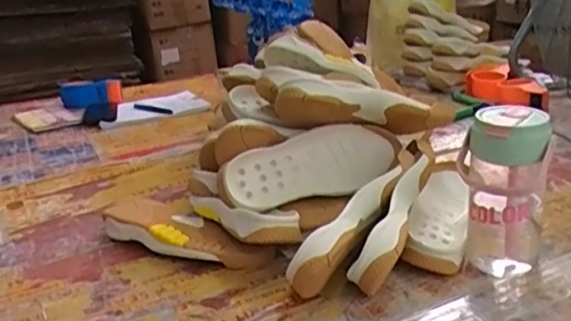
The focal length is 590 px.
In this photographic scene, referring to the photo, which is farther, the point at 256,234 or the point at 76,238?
the point at 76,238

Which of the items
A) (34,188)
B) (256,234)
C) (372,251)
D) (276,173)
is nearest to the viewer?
(372,251)

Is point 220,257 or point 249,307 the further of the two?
point 220,257

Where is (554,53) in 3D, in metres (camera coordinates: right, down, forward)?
(0.604, -0.241, 1.336)

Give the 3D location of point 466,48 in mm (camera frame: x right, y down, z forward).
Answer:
(435, -267, 1425)

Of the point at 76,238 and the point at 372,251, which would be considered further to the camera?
the point at 76,238

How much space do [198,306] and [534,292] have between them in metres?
0.365

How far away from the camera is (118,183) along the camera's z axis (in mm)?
1040

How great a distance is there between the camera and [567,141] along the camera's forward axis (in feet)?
3.493

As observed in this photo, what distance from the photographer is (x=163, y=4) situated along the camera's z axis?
2.722m

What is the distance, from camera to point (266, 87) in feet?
2.737

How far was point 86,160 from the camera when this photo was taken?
1.177 metres

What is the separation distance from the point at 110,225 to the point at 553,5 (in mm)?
1052

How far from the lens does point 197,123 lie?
1383 millimetres

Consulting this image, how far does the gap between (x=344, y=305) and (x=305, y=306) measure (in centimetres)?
4.3

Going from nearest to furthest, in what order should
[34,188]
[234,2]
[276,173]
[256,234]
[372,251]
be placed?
[372,251]
[256,234]
[276,173]
[34,188]
[234,2]

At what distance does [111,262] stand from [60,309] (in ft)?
0.357

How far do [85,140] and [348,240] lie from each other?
2.766 ft

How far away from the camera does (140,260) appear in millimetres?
773

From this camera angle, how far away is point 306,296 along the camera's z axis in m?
0.648

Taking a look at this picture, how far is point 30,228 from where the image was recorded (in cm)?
88.8

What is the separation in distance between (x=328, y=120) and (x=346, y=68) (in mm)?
184

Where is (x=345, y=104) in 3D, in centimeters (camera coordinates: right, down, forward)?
(7.9, -7.4, 77.7)
